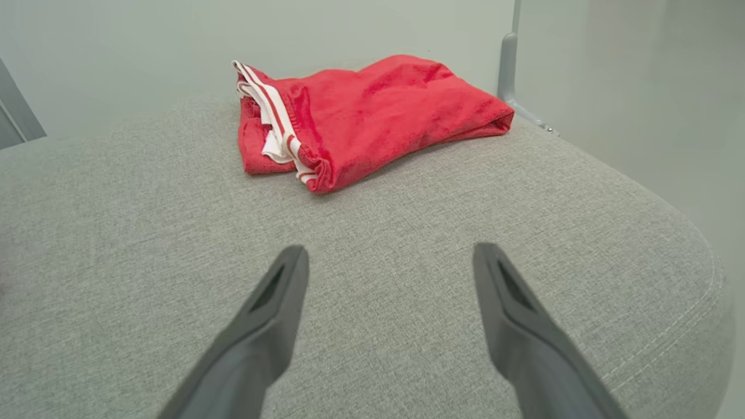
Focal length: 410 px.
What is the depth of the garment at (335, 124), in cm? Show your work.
Physical span ≈ 23.2 cm
Opposite edges: (239, 128), (511, 118)
Span in pixels = √((511 - 239)² + (128 - 118)²) = 272 px
Depth = focal length × physical span / span in pixels = 410 × 23.2 / 272 = 35.0 cm
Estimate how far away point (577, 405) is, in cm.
6.6
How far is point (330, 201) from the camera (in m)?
0.284
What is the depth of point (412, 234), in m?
0.260
